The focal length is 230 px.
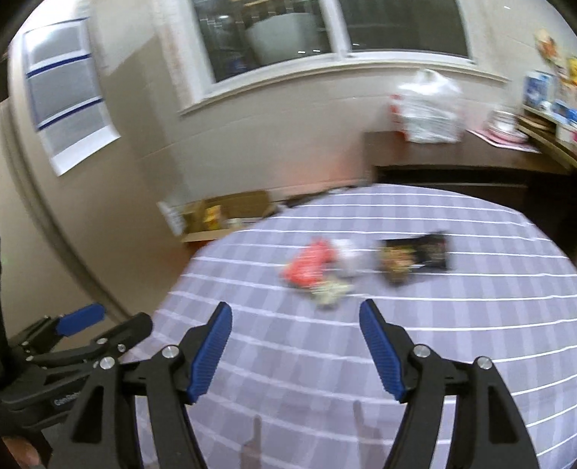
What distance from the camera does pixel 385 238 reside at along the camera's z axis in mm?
278

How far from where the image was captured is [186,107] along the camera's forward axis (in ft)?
3.216

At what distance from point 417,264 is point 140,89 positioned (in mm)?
1475

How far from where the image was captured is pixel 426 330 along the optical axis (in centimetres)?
16.9

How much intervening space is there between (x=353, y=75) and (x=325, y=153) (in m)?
0.393

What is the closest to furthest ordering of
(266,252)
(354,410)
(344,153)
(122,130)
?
(354,410) → (266,252) → (122,130) → (344,153)

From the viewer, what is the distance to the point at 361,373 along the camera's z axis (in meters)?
0.158

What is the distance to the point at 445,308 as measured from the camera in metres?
0.179

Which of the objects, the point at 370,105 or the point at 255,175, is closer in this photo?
the point at 370,105

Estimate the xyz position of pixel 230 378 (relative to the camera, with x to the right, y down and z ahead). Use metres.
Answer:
(-0.053, 0.130, 0.179)

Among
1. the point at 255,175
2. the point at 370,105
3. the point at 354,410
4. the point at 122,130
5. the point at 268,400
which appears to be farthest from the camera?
the point at 255,175

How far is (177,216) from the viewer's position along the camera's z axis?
1.202 metres

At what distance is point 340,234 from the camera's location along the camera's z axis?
12.05 inches

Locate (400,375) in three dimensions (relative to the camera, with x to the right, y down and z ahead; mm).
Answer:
(37, 46, 61)

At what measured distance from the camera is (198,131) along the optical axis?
1071 millimetres

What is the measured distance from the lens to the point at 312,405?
146mm

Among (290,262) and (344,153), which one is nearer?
(290,262)

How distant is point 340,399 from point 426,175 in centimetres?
64.0

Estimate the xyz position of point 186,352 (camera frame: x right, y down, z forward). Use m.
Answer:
(-0.039, 0.044, 0.073)

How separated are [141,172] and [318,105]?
0.799m

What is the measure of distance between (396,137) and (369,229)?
27.18 inches

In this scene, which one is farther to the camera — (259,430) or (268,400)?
(268,400)

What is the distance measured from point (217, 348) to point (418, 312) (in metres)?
0.183
